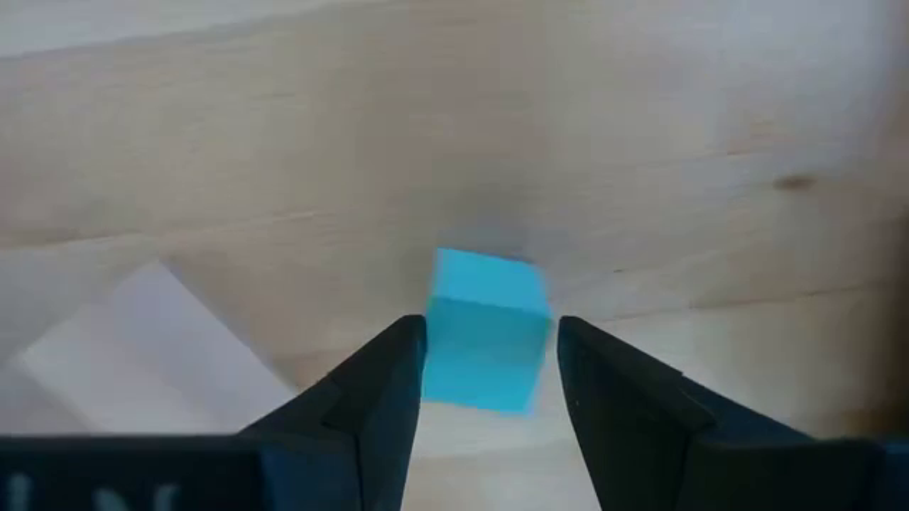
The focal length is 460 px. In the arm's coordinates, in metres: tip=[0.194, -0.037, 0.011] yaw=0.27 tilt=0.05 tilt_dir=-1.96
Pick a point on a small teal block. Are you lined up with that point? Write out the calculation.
Small teal block: pixel (487, 311)
Going straight down, the gripper lands at: (498, 330)
Gap right in the picture ≈ -0.004 m
Gap up in the picture ≈ 0.009 m
Picture right, in the arm's axes = (cos(yaw), sin(yaw)) = (cos(0.27), sin(0.27)) = (0.964, 0.267)
Picture up, in the arm's axes = (-sin(yaw), cos(yaw)) = (-0.267, 0.964)
Move = gap right × picture right + gap up × picture up = -0.004 × (0.964, 0.267) + 0.009 × (-0.267, 0.964) = (-0.006, 0.008) m
New position = tip + move = (0.194, -0.037) + (-0.006, 0.008) = (0.188, -0.029) m
Distance to move = √((-0.006)² + 0.008²) = 0.010 m
Lined up (within 0.02 m)? 0.010 < 0.02, so yes
